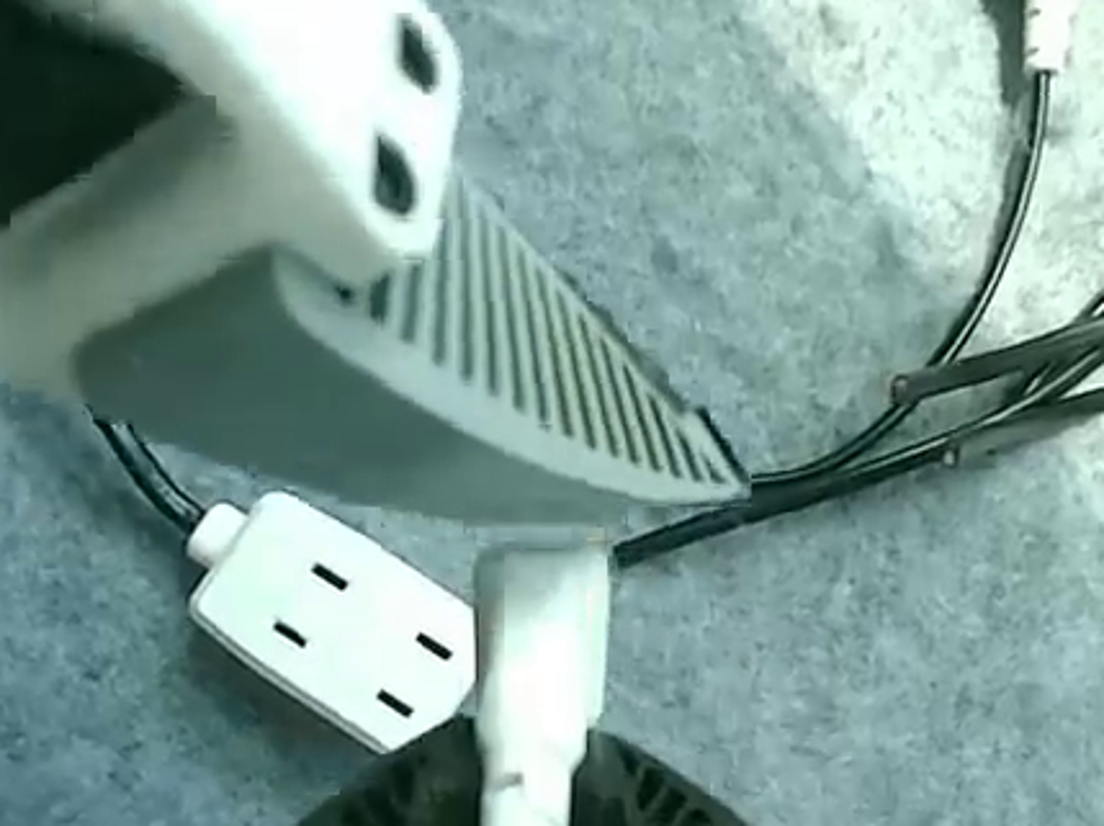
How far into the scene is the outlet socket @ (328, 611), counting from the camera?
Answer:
about 201mm
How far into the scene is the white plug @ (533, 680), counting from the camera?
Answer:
about 123mm
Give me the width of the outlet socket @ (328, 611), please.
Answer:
about 29mm
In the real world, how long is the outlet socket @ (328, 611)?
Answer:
about 48mm
